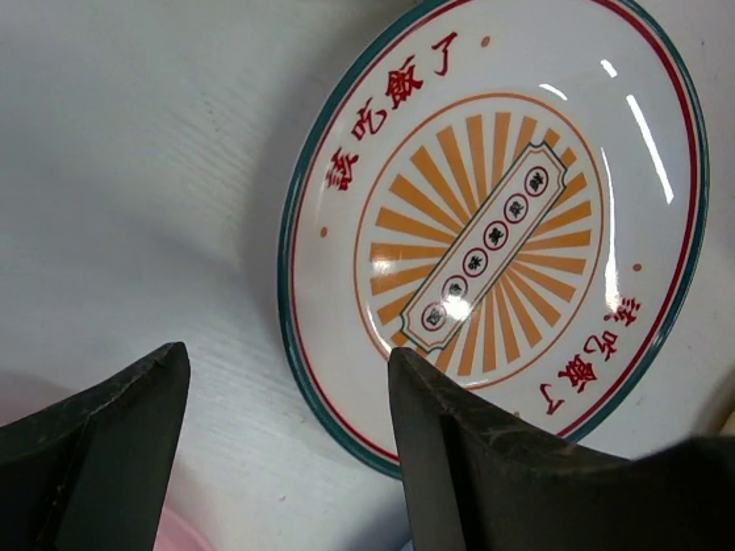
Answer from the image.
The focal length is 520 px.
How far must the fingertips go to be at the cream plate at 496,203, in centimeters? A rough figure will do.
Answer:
Roughly 12 cm.
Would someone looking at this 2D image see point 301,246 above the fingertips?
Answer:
Yes.
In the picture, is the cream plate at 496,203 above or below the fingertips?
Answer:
Above.
